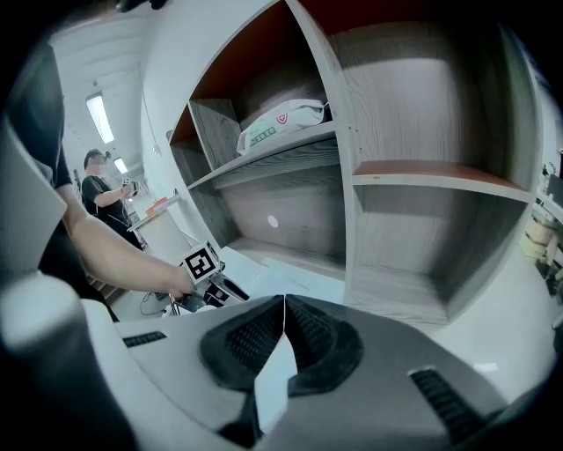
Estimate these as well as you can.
[request] Determine the distance from the point at (x=391, y=203) to the point at (x=268, y=209). In m, please.
[reply] 0.368m.
[request] Check whether the camera can see an upright divider. (yes/no)
[reply] Yes.
